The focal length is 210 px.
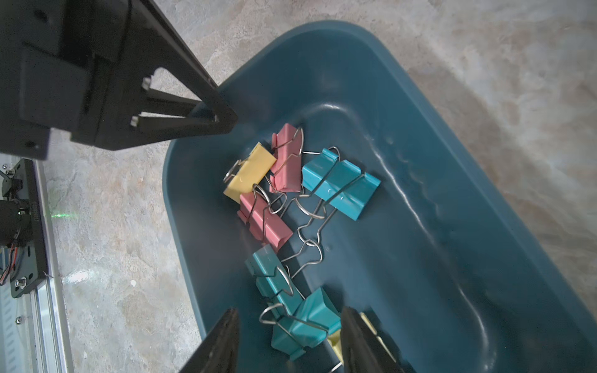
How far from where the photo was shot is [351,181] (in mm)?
153

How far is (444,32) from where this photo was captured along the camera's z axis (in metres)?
0.165

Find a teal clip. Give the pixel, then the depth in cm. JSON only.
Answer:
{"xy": [303, 325], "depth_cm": 15.4}

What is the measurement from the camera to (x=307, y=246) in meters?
0.177

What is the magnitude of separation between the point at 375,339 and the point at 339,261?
0.094 meters

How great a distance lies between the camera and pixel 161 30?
0.323 ft

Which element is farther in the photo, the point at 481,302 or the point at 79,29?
the point at 481,302

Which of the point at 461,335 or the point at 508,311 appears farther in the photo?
the point at 461,335

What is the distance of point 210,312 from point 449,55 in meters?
0.248

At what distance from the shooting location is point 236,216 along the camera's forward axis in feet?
0.647

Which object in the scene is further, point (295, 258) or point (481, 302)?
point (295, 258)

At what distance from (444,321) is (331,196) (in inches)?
4.21

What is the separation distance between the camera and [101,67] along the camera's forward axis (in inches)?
3.54

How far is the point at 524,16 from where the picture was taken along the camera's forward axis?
14.8 centimetres

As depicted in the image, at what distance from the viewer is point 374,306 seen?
15.4cm

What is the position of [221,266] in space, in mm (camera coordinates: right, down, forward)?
(-54, 50, 165)

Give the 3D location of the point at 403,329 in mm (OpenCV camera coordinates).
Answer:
(80, 86, 146)

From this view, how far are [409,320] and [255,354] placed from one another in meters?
0.111
